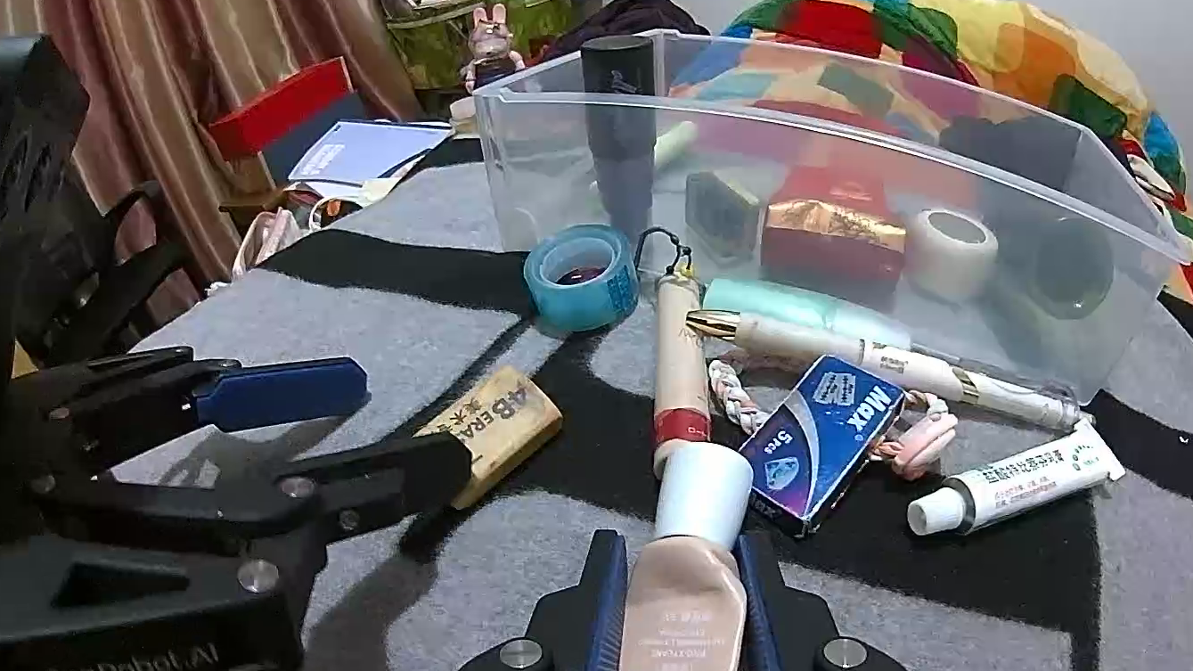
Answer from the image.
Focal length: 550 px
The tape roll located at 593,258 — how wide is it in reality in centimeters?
approximately 3.6 cm
